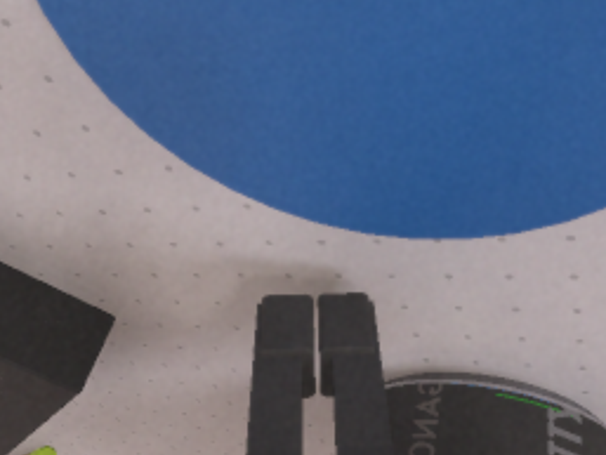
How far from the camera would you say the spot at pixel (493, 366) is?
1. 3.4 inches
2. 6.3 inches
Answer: 2.
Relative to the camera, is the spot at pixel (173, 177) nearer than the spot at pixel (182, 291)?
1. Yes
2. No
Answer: 1.
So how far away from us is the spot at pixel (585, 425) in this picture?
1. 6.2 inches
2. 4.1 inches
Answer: 1.
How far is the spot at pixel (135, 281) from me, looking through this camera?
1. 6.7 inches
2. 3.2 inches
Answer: 1.
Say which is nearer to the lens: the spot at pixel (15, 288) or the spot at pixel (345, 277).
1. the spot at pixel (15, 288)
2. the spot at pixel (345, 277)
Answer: 2.
